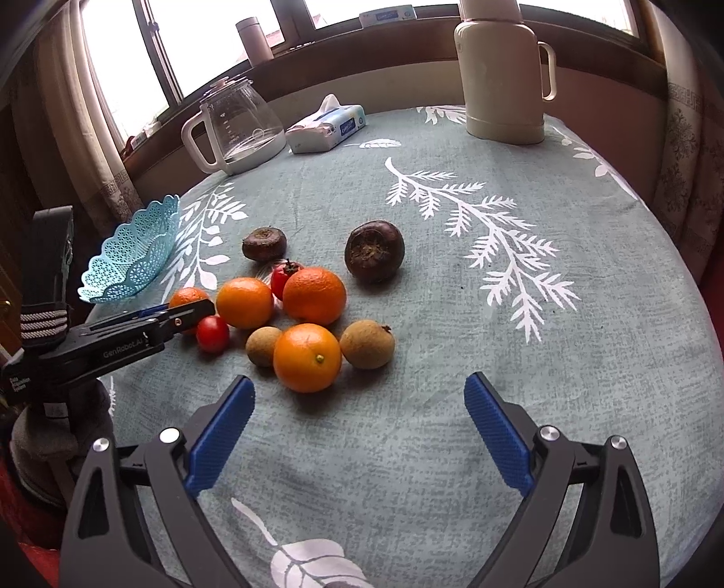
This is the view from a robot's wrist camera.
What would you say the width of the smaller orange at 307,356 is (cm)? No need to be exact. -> 3 cm
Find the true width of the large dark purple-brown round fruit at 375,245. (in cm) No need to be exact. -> 4 cm
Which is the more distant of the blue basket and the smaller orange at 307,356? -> The blue basket
